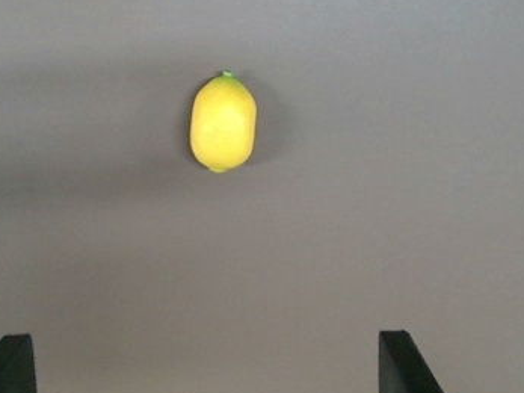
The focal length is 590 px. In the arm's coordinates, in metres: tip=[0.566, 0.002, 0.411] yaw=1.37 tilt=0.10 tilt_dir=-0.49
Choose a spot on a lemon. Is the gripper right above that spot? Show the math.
Lemon: at (224, 106)
Going straight down, the gripper lands at: (241, 111)
Offset right in the picture ≈ -0.015 m
Offset up in the picture ≈ 0.004 m
Picture right, in the arm's axes = (cos(yaw), sin(yaw)) = (cos(1.37), sin(1.37)) = (0.199, 0.980)
Picture up, in the arm's axes = (-sin(yaw), cos(yaw)) = (-0.980, 0.199)
Move = offset right · picture right + offset up · picture up = -0.015 · (0.199, 0.980) + 0.004 · (-0.980, 0.199) = (-0.007, -0.014) m
Target = tip + move = (0.566, 0.002) + (-0.007, -0.014) = (0.559, -0.012) m
Length of the move = √((-0.007)² + (-0.014)²) = 0.016 m
Lined up (within 0.02 m)? 0.016 < 0.02, so yes
